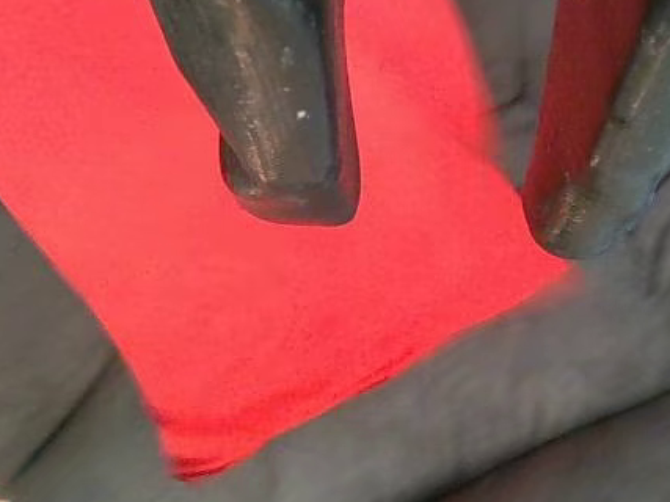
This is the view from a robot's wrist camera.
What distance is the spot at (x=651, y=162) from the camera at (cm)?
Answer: 6.9 centimetres
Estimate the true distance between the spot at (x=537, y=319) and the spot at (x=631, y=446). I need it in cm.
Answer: 13.7 centimetres
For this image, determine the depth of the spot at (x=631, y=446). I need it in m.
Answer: 0.532 metres
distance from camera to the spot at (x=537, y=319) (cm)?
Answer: 57.7 centimetres
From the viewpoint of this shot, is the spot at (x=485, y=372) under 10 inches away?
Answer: no
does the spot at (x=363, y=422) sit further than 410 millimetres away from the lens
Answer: yes
